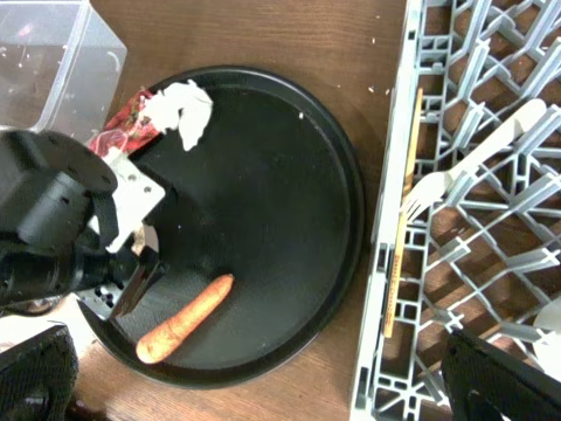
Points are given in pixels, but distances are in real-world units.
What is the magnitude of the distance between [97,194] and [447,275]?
0.999 feet

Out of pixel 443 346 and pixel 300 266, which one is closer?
pixel 443 346

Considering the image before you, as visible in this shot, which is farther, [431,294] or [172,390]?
[172,390]

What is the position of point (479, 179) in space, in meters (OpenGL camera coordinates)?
(0.176, 0.028, -0.349)

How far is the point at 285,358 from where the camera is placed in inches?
14.39

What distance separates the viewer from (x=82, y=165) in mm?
226

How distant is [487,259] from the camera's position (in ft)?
1.160

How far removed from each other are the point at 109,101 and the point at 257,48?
213 millimetres

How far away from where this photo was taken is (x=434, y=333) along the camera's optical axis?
1.150 feet

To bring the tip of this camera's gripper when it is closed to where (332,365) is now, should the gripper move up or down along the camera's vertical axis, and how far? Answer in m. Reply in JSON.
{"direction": "down", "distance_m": 0.115}

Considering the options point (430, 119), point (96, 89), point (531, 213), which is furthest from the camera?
point (96, 89)

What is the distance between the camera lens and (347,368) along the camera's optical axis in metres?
0.366

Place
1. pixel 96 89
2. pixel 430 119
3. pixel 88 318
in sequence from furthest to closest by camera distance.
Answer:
pixel 96 89, pixel 88 318, pixel 430 119

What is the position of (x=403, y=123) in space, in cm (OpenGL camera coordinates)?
(9.6, 6.8, -30.3)

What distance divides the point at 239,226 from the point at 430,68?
0.843 feet

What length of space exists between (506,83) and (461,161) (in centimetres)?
10.1

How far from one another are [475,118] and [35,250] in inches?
12.70

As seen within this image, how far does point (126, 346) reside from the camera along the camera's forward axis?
417mm

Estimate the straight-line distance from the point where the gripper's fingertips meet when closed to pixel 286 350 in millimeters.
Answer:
295

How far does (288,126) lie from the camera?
433 millimetres

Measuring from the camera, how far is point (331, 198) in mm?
403

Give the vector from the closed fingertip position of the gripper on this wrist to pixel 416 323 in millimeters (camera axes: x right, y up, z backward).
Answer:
(126, -64, -247)

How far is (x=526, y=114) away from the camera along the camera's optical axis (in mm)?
343

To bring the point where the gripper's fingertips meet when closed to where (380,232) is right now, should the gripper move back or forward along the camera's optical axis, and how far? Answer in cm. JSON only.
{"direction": "forward", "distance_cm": 19.1}

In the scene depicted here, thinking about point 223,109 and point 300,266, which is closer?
point 300,266

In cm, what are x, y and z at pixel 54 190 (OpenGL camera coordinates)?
(-12.3, 1.1, -19.8)

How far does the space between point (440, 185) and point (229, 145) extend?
0.759ft
